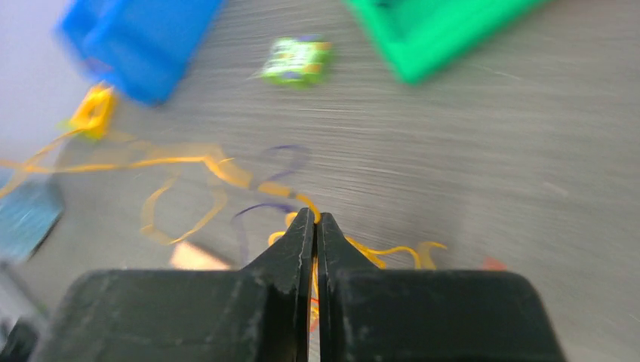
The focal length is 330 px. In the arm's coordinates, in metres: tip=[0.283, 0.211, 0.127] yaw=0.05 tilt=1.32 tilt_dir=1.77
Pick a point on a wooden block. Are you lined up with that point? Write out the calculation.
Wooden block: pixel (189, 258)
Going straight down, the gripper lands at: (395, 256)
Gap right in the image ~ -0.204 m
Gap up in the image ~ 0.013 m
Image right, in the arm's axes = (cos(yaw), sin(yaw)) = (cos(0.05), sin(0.05)) = (0.999, 0.050)
Image up, in the arm's axes = (-sin(yaw), cos(yaw)) = (-0.050, 0.999)
Move = gap right * image right + gap up * image up = -0.204 * (0.999, 0.050) + 0.013 * (-0.050, 0.999) = (-0.204, 0.003) m
Target = tip + move = (0.283, 0.211) + (-0.204, 0.003) = (0.079, 0.214) m
Distance to move = sqrt((-0.204)**2 + 0.003**2) = 0.204 m
Lined up (within 0.02 m)? 0.204 >= 0.02, so no
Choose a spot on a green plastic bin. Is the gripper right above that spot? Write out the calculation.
Green plastic bin: pixel (423, 32)
Going straight down, the gripper lands at: (395, 256)
Gap right in the image ~ 0.050 m
Gap up in the image ~ 0.148 m
Image right, in the arm's axes = (cos(yaw), sin(yaw)) = (cos(0.05), sin(0.05)) = (0.999, 0.050)
Image up, in the arm's axes = (-sin(yaw), cos(yaw)) = (-0.050, 0.999)
Move = gap right * image right + gap up * image up = 0.050 * (0.999, 0.050) + 0.148 * (-0.050, 0.999) = (0.043, 0.150) m
Target = tip + move = (0.283, 0.211) + (0.043, 0.150) = (0.326, 0.361) m
Distance to move = sqrt(0.043**2 + 0.150**2) = 0.156 m
Lined up (within 0.02 m)? 0.156 >= 0.02, so no
